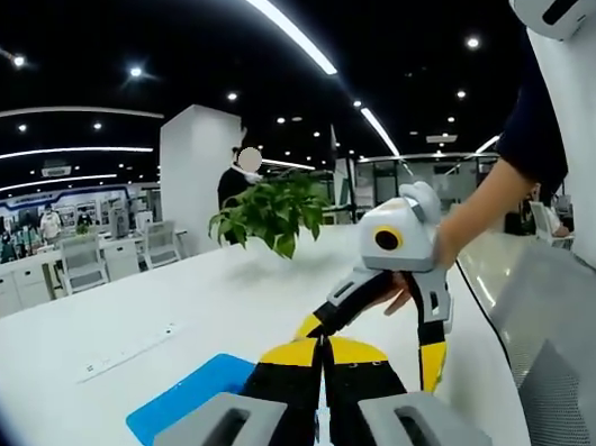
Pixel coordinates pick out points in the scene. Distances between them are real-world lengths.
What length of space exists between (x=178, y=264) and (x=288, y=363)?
1083 mm

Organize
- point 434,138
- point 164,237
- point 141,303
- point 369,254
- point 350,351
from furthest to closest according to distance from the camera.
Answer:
point 434,138, point 164,237, point 141,303, point 369,254, point 350,351

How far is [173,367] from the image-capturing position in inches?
11.37

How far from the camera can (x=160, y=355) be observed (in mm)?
317

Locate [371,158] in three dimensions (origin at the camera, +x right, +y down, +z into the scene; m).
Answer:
(1.761, -1.571, 5.419)

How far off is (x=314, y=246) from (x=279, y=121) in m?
4.072

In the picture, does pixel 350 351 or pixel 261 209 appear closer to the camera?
pixel 350 351

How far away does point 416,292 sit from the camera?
202mm

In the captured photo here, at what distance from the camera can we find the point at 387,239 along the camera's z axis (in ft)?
0.676

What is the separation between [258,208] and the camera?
738 mm

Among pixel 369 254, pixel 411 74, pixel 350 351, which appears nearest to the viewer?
pixel 350 351

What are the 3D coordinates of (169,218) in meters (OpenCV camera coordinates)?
(-2.038, -0.084, 3.358)

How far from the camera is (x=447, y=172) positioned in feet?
16.258

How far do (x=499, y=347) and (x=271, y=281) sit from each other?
2.017 feet

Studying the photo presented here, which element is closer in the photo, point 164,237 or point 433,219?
point 433,219

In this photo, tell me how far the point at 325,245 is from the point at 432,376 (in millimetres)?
1046

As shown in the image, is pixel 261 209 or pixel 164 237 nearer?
pixel 261 209

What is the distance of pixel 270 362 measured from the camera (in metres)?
0.082

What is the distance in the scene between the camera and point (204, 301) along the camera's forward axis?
56.6cm

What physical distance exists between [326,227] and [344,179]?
56.6cm

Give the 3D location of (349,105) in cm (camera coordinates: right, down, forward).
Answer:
(93.6, -228.3, 409.3)

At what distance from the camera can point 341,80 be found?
325.1 cm

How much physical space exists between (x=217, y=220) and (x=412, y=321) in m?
0.645
